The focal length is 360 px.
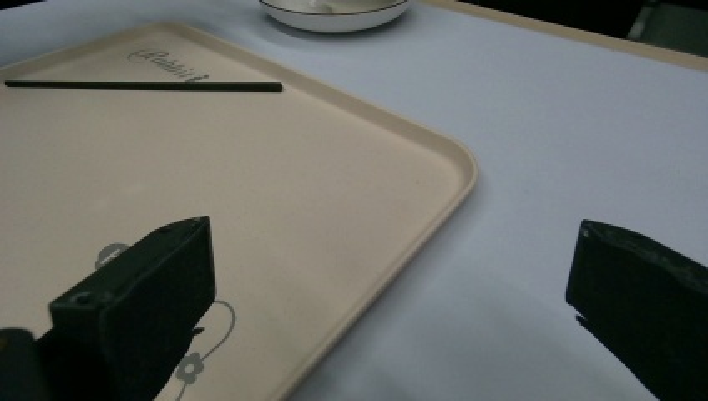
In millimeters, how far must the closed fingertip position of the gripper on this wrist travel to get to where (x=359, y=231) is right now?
83

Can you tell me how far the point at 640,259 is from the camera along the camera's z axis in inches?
2.80

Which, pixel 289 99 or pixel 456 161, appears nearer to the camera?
pixel 456 161

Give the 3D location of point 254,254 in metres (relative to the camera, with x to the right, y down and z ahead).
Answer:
(-0.050, 0.028, 0.185)

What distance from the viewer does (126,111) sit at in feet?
0.918

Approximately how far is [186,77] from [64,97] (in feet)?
0.318

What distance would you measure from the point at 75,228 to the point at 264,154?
113mm

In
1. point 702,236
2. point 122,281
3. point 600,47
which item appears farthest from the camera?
point 600,47

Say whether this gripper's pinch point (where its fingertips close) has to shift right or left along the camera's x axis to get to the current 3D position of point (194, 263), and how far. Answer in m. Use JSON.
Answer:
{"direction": "left", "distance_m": 0.043}

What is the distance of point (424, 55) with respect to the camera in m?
0.338

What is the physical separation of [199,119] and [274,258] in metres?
0.144

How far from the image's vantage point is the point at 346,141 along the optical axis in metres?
0.247

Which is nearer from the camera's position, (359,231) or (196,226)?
(196,226)

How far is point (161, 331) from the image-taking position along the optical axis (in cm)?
6.8

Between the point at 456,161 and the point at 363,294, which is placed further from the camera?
the point at 456,161

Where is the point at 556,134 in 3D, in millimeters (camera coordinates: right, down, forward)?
(143, -46, 254)

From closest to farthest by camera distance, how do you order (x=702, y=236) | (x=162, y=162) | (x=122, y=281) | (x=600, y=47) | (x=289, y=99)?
(x=122, y=281) → (x=702, y=236) → (x=162, y=162) → (x=289, y=99) → (x=600, y=47)

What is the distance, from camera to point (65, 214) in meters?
0.207

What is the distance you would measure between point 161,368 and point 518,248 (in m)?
0.171

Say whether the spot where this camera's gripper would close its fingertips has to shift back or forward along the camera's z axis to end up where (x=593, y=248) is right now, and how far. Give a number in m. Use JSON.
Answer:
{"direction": "back", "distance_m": 0.031}

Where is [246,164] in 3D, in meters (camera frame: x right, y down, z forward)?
(-0.069, -0.023, 0.233)

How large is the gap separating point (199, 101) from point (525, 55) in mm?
292

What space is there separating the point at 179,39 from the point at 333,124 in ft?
0.737

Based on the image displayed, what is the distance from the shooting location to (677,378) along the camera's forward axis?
0.220 ft

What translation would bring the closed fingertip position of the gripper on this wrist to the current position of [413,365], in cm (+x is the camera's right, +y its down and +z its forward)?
(1.6, 6.1, 3.6)

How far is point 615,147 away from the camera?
9.58 inches

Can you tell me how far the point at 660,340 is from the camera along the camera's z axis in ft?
0.226
